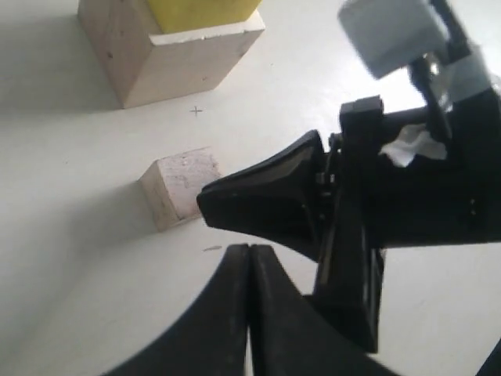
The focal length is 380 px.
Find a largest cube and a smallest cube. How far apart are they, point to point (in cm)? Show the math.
Largest cube: at (152, 66), depth ~ 22.5 cm
Smallest cube: at (173, 183), depth ~ 22.7 cm
Offset in the image plane ~ 6.9 cm
Depth offset = 22.7 - 22.5 = 0.2 cm
Total distance = sqrt(offset in the image plane**2 + depth offset**2) = sqrt(6.9**2 + 0.2**2) = 6.9 cm
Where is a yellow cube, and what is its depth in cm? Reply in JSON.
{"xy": [176, 16], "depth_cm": 19.8}
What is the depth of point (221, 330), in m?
0.072
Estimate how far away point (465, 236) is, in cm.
15.5
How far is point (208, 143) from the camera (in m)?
0.293
